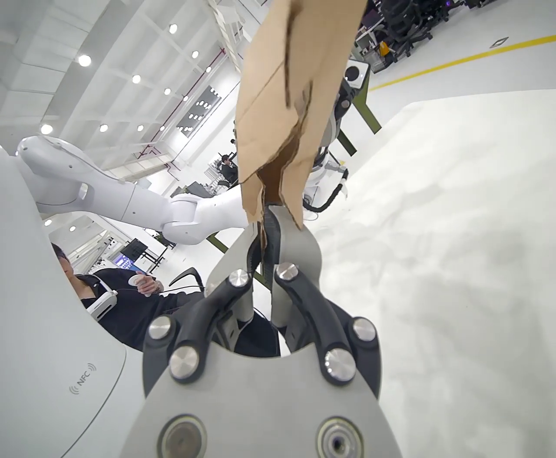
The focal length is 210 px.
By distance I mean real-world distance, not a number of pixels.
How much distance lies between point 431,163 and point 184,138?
6.958 meters

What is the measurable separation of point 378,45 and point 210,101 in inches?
180.47

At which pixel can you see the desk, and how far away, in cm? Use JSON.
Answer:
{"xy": [434, 217], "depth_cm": 28.9}

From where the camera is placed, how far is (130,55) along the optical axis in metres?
4.010

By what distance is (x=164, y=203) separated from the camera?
1.648 feet

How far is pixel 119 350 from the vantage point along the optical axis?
0.309m

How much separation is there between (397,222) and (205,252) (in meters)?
3.726

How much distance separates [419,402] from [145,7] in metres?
5.678

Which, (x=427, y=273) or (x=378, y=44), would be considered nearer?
(x=427, y=273)

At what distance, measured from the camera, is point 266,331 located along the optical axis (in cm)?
94.3

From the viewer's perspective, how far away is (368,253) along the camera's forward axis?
0.347m

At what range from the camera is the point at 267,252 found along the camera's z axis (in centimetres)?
11.4

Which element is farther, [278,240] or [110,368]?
[110,368]

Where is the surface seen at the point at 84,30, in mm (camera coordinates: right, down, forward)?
(-2770, -3037, 2910)

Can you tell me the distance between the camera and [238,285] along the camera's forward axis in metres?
0.081

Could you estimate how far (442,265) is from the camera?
240 mm

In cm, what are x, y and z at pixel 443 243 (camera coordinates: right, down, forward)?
(23.5, 2.6, 25.5)

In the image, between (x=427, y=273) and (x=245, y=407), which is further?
(x=427, y=273)

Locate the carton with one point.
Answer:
(286, 86)
